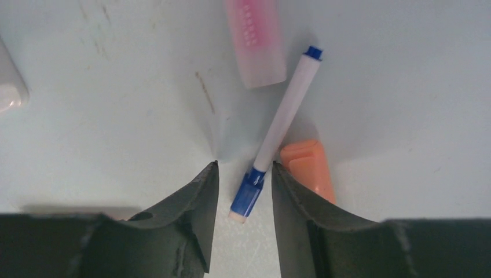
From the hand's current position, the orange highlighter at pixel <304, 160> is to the right.
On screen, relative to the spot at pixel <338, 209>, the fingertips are higher.
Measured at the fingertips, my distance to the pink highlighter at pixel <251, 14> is 8.2 cm.
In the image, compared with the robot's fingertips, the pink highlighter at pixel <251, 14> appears higher.
